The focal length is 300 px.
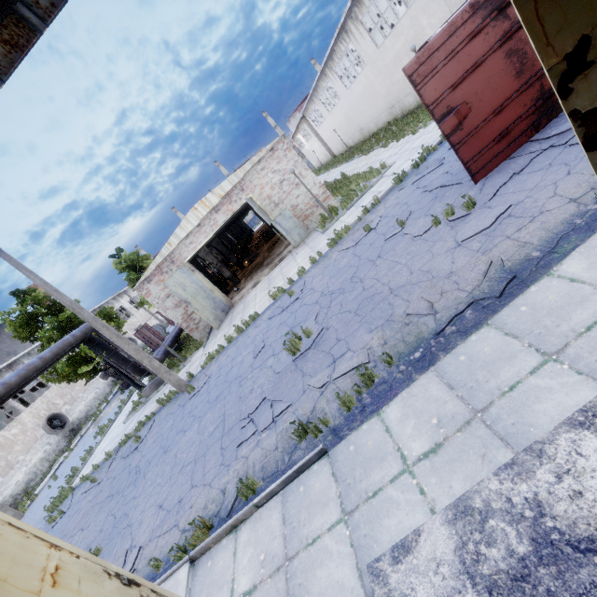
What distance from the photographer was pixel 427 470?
3330mm

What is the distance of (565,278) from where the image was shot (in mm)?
3785

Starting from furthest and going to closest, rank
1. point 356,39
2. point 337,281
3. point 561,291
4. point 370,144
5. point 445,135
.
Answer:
1. point 370,144
2. point 356,39
3. point 337,281
4. point 445,135
5. point 561,291

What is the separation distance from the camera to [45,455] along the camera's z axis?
1091 inches

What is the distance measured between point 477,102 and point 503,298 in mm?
4947

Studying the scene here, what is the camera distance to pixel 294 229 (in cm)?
1705

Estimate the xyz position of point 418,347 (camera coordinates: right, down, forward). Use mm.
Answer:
(1922, 785, 4785)

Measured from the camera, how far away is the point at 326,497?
4020mm

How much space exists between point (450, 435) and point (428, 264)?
3803mm

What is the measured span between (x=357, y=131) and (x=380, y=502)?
122ft

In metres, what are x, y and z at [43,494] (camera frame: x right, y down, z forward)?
(-17.57, 13.53, 20.56)

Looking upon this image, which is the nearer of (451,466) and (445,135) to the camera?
(451,466)

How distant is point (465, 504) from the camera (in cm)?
284

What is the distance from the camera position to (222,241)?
4681 cm

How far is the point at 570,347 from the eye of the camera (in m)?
3.17

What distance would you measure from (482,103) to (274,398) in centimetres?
803

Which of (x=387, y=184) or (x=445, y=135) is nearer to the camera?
(x=445, y=135)

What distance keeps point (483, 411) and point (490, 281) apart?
2.21m

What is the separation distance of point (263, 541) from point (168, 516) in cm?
364

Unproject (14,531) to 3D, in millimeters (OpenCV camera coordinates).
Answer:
(-2368, 1940, 2488)

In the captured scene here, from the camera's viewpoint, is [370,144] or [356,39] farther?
[370,144]

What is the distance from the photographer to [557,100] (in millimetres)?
6582

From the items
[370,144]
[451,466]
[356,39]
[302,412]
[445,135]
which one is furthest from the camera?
[370,144]
